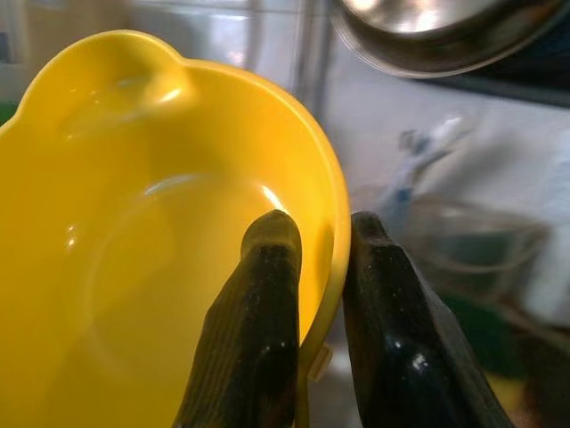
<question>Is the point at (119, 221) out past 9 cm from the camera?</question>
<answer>Yes.</answer>
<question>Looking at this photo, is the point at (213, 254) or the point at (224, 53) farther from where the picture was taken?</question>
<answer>From the camera's viewpoint, the farther of the point at (213, 254) and the point at (224, 53) is the point at (224, 53).</answer>
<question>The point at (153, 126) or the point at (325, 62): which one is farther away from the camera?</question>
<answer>Given the point at (153, 126) and the point at (325, 62), the farther one from the lens is the point at (325, 62).</answer>
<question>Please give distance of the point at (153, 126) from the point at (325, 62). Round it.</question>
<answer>In the real scene, the point at (153, 126) and the point at (325, 62) are separated by 36 cm, point to point.</answer>
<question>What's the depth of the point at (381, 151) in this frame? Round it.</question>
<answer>The distance between the lens and the point at (381, 151) is 46 cm.</answer>
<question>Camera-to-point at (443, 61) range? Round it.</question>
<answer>Measured from the camera, the point at (443, 61) is 37 cm away.</answer>
